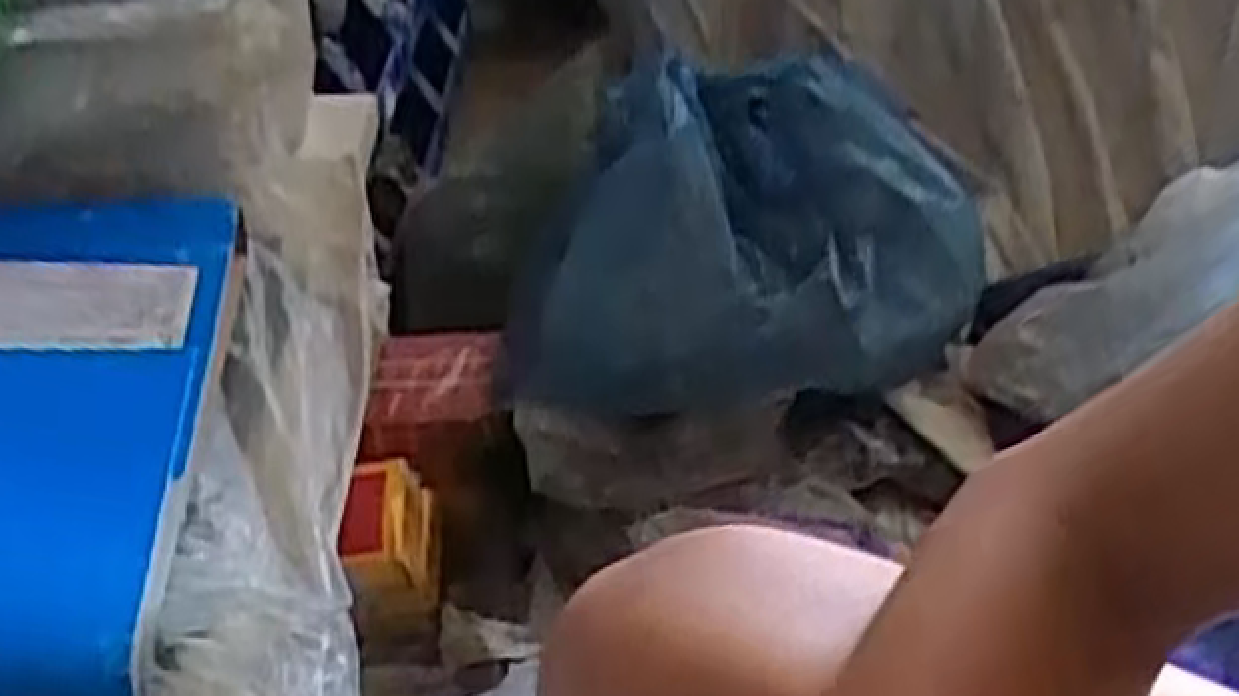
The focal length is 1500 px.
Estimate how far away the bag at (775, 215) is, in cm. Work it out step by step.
Edges: (517, 281), (987, 281)
True span ≈ 28.8 cm
Apparent span = 987 - 517 = 470 px
Distance = focal length * true span / apparent span = 1500 * 28.8 / 470 = 91.9 cm
